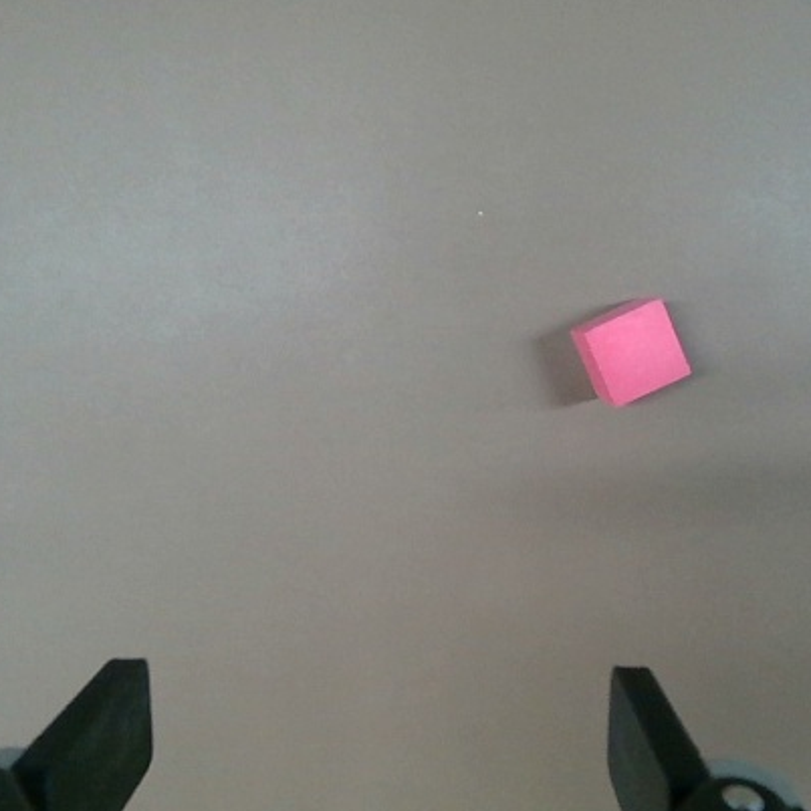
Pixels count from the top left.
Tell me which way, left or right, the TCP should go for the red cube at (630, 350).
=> Right.
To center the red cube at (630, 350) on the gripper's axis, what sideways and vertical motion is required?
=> Right 151 millimeters / up 73 millimeters.
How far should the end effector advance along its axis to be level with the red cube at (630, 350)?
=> Approx. 397 millimeters.
